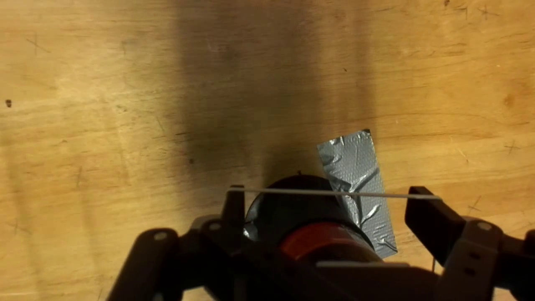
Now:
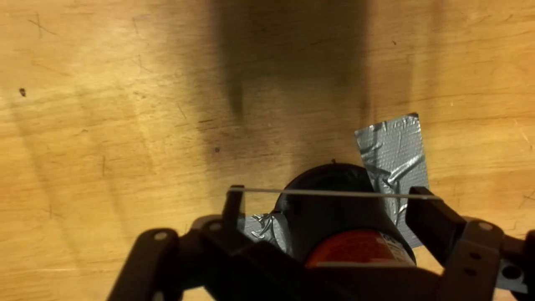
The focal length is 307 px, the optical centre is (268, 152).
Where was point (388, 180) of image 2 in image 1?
[349, 191]
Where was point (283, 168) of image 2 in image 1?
[252, 179]
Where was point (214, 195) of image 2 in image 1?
[186, 207]
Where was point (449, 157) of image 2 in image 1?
[400, 170]
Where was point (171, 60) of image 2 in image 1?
[154, 78]
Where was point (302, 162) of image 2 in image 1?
[271, 173]
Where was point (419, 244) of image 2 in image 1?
[383, 256]
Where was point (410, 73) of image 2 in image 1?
[359, 95]
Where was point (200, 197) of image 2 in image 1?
[172, 209]
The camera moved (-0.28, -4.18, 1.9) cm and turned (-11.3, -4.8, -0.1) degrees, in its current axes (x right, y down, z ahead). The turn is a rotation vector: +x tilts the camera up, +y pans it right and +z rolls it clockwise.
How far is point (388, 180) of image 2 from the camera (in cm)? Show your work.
Same point in image 1: (349, 191)
Lens distortion: small
Corrected for the turn = (349, 191) rotated by (11.3, 4.8, 0.1) degrees = (377, 131)
Disparity in y = 131 - 180 = -49 px
Pixels from centre = 131 - 152 = -21 px
Depth = (focal length * move down - pixels from centre * move ahead) / disparity = (307 * (-4.18) - (-21) * 1.9) / (-49) = (-1283.26 - (-39.9)) / (-49) = -1243.36 / (-49) = 25.4 cm
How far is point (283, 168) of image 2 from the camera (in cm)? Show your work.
Same point in image 1: (252, 179)
Lens distortion: small
Corrected for the turn = (252, 179) rotated by (11.3, 4.8, 0.1) degrees = (278, 118)
Disparity in y = 118 - 168 = -50 px
Pixels from centre = 118 - 152 = -34 px
Depth = (focal length * move down - pixels from centre * move ahead) / disparity = (307 * (-4.18) - (-34) * 1.9) / (-50) = (-1283.26 - (-64.6)) / (-50) = -1218.66 / (-50) = 24.4 cm
